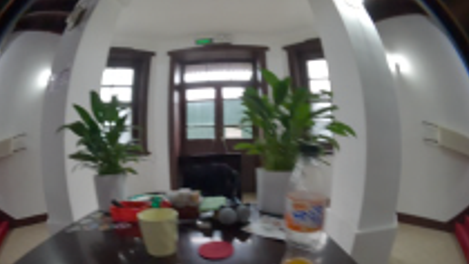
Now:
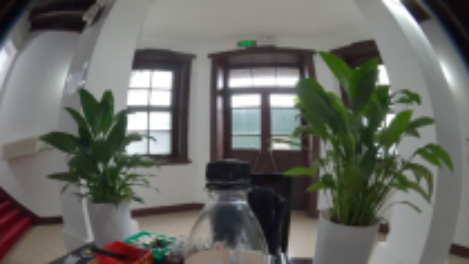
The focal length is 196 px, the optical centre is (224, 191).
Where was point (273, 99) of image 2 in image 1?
[226, 92]
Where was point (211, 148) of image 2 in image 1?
[169, 140]
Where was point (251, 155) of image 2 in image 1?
[205, 144]
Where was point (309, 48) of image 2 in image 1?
[262, 44]
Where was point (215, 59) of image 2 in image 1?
[173, 56]
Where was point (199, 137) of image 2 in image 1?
[158, 130]
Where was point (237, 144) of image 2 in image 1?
[192, 135]
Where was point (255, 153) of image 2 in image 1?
[209, 142]
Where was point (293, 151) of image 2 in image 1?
[245, 139]
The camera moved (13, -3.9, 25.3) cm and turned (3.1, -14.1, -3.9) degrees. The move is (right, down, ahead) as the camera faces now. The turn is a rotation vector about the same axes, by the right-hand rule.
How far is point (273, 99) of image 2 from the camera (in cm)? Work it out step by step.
In image 1: (226, 92)
Lens distortion: too large to triangulate
Depth ≈ 303.6 cm
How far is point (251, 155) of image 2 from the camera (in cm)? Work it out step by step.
In image 1: (205, 144)
Lens distortion: small
Corrected for the turn = (205, 144) rotated by (-3.1, 14.1, 3.9) degrees = (256, 155)
Shift in x = 256 - 251 = 5 px, too small to triangulate
Depth ≈ 336.3 cm
